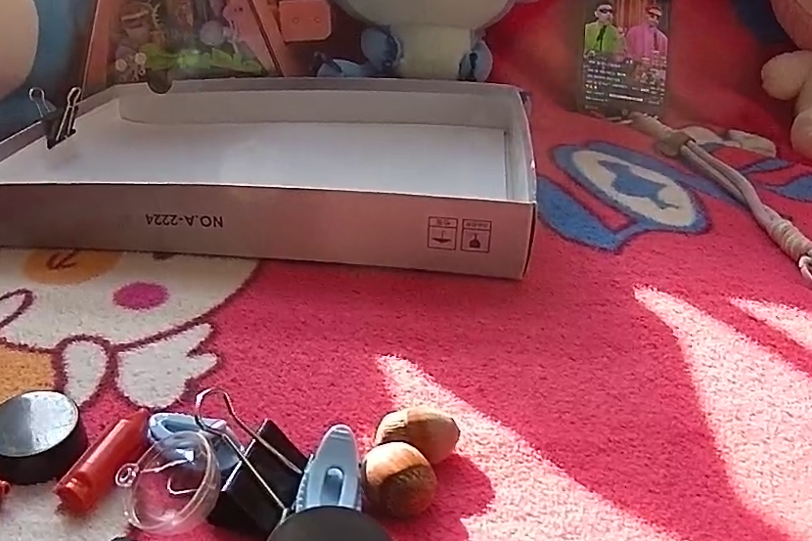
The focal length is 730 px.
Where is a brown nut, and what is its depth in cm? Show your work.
Position in the image: (401, 480)
Edge pixels: (399, 442), (399, 517)
Size in pixels = 517 - 442 = 75 px
True size ≈ 2.0 cm
Distance = focal length * true size / size in pixels = 730 * 2.0 / 75 = 19.5 cm
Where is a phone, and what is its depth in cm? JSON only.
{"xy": [623, 73], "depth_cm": 53.8}
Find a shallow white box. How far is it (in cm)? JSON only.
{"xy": [395, 140], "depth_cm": 46.1}
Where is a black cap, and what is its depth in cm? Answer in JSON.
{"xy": [31, 435], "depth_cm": 20.4}
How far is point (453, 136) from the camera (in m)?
0.464
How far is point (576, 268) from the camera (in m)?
0.318
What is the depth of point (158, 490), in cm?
19.9
